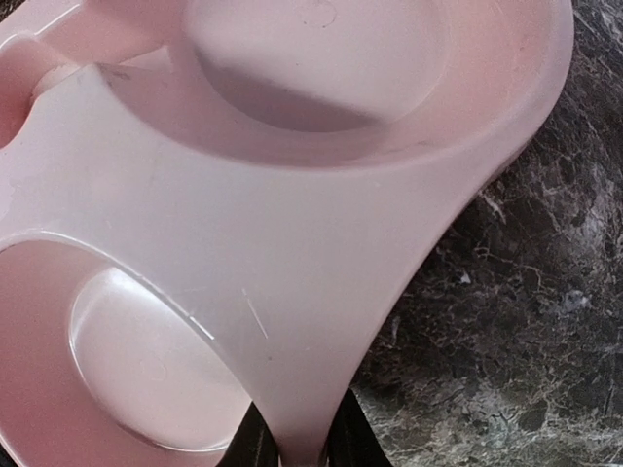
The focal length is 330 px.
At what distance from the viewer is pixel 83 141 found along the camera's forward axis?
6.2 centimetres

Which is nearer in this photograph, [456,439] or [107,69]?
[107,69]

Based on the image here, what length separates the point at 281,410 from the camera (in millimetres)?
63

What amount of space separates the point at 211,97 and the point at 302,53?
1.38 inches

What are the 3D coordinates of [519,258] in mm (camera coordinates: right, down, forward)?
(82, 9, 108)

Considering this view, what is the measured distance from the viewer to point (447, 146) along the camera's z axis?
0.063m

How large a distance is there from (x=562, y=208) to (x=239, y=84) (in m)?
0.131

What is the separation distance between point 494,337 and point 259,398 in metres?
0.097

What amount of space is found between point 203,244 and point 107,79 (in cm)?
4.8

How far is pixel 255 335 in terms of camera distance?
0.202ft

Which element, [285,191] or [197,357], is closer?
[285,191]

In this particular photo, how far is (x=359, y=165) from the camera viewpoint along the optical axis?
6.3cm

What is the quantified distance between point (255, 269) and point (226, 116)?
0.212 ft

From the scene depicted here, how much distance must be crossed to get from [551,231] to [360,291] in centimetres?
9.7

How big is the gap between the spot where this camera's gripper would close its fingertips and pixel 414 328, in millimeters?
49

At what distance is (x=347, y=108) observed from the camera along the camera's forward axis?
0.346ft

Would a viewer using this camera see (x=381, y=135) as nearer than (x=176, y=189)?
No

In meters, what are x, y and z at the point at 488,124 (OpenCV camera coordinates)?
(0.040, -0.024, 0.062)

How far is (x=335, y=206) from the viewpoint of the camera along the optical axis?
6.2 cm

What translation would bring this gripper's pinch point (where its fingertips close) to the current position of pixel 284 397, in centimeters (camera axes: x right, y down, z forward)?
(-0.4, -1.9, -3.1)

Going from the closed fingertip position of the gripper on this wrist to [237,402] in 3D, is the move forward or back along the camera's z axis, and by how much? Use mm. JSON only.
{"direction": "forward", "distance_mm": 20}

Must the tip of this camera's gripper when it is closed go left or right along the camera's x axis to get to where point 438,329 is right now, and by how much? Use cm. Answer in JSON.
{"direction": "right", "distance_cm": 5.0}

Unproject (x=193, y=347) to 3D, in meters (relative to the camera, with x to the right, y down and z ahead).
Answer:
(-0.040, 0.041, 0.113)

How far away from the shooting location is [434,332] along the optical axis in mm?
114

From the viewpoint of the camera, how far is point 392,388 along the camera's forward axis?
4.62 inches
